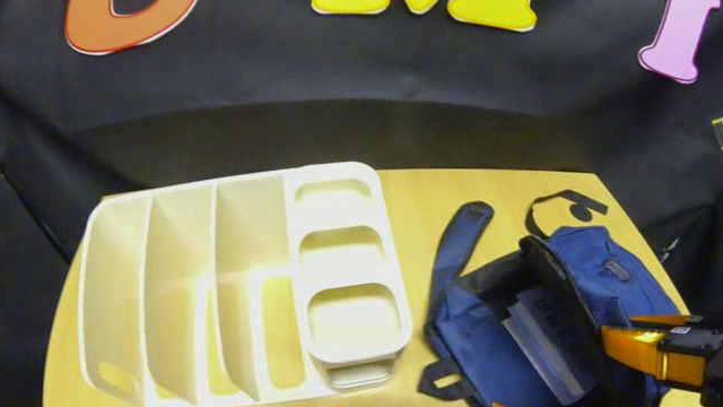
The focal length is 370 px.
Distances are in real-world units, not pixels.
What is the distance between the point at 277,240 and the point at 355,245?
150mm

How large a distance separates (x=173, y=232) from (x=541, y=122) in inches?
24.61

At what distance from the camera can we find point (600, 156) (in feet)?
2.113

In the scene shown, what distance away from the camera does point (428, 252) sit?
0.538 m

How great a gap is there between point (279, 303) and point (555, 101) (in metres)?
0.588

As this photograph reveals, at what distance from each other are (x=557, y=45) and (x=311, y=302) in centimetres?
56.3

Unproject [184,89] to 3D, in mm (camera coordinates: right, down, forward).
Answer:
(-298, -224, 520)

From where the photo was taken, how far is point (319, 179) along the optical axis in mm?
382

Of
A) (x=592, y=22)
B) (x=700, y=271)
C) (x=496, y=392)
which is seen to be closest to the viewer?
(x=496, y=392)

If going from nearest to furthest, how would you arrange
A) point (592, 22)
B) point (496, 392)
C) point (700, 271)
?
point (496, 392) < point (592, 22) < point (700, 271)

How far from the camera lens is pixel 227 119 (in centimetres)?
57.1

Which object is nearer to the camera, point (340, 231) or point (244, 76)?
point (340, 231)

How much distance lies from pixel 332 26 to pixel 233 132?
10.23 inches

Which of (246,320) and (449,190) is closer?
(246,320)

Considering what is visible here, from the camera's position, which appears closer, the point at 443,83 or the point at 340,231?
the point at 340,231

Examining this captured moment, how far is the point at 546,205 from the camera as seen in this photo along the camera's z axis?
24.38 inches

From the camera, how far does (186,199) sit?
37.7cm

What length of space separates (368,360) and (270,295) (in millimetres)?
222

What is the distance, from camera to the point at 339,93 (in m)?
0.556

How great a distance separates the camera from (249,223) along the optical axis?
42.1 centimetres

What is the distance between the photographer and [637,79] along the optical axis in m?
0.490

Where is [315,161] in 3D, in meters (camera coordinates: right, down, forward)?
(-0.085, -0.090, 0.656)

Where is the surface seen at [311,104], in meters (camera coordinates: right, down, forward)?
(-0.086, -0.185, 0.567)
